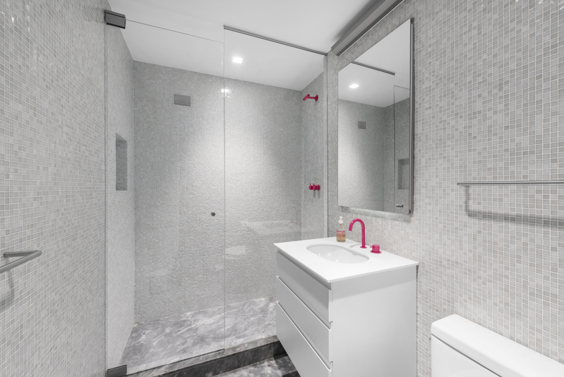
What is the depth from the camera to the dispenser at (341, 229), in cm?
157.4
